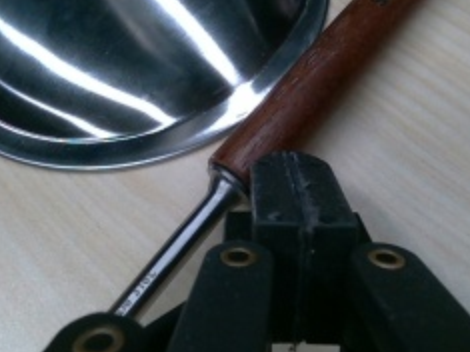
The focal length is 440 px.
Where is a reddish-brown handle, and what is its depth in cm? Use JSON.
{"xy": [293, 111], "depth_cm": 12.0}
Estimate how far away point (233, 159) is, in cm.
9.6
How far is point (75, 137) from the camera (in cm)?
13.3
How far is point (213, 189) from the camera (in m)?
0.097
